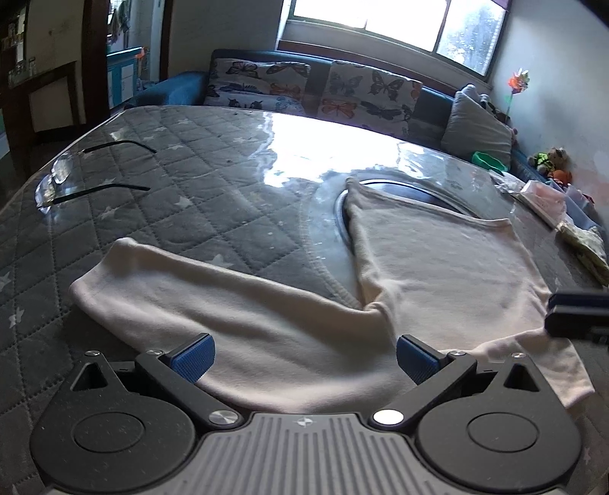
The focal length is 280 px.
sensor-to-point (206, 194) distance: 290 millimetres
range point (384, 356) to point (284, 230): 152 millimetres
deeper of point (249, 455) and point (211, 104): Point (211, 104)
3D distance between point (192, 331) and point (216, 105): 1558 millimetres
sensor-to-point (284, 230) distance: 273 millimetres
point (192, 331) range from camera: 175 millimetres
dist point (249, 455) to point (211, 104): 1692 millimetres
